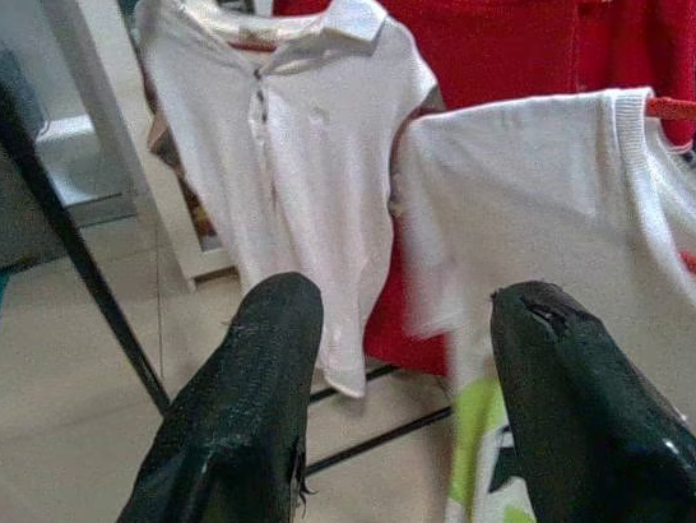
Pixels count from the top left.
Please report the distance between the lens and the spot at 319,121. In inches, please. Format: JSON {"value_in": 20.8}
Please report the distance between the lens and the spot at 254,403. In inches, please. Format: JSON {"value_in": 2.5}
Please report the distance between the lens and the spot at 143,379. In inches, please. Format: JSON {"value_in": 28.3}
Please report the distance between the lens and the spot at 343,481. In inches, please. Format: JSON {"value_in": 36.0}
